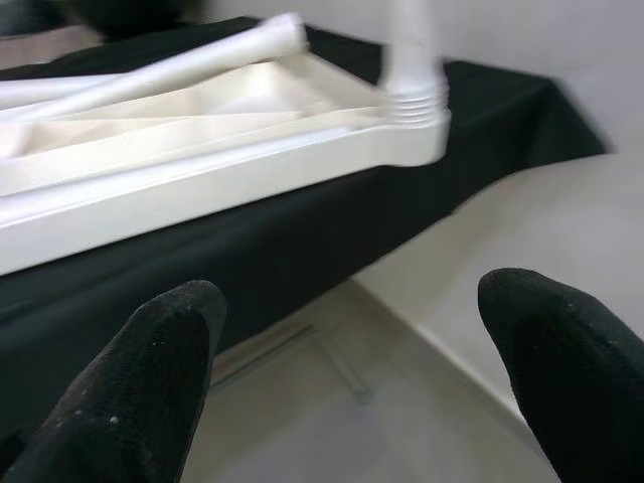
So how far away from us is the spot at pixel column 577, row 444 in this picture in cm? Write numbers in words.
Seven centimetres.
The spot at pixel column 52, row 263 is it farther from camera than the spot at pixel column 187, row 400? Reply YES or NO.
YES.
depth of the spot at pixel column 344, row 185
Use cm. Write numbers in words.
Thirty-three centimetres.
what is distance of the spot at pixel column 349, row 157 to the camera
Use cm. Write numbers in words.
Thirty-three centimetres.
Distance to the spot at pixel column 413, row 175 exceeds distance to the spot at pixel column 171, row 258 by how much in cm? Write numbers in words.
Ten centimetres.
